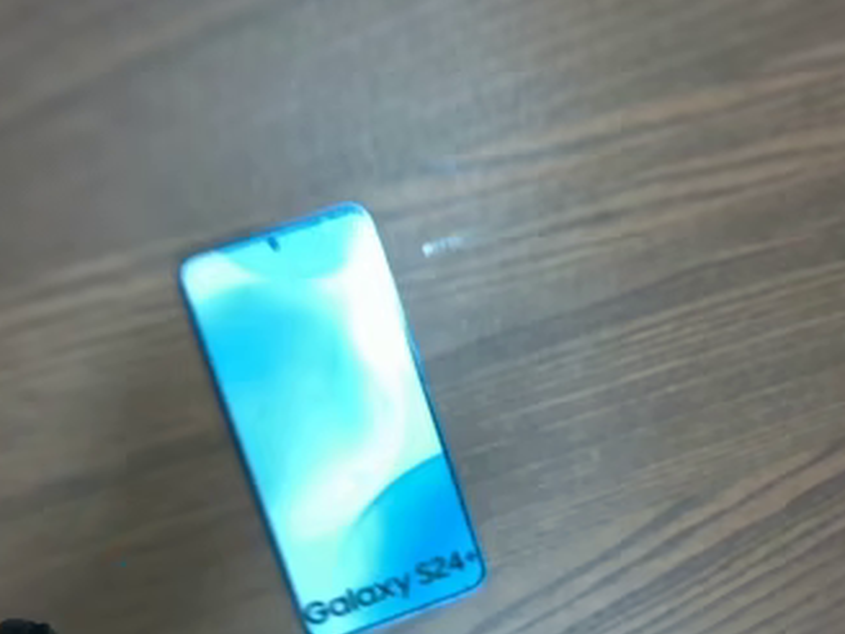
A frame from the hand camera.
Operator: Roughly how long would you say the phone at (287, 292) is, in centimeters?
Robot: I'd say 15.7 centimeters.
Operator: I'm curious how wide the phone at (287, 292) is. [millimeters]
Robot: Around 75 millimeters across.
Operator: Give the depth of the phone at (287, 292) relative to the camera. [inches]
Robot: Roughly 12.3 inches from the viewpoint.
